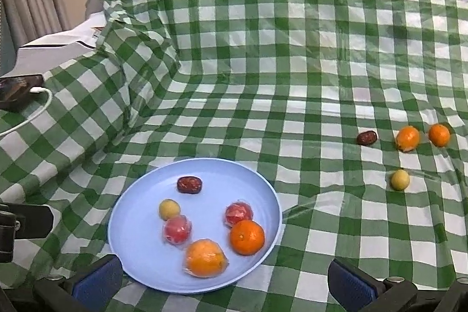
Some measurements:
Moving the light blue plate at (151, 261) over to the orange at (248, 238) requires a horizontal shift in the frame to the right.
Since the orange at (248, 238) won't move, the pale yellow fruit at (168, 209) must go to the right in the image to meet it.
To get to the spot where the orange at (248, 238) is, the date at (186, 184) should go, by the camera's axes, 7.2 centimetres to the right, 5.4 centimetres down and 8.2 centimetres back.
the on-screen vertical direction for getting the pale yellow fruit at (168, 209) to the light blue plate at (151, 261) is down
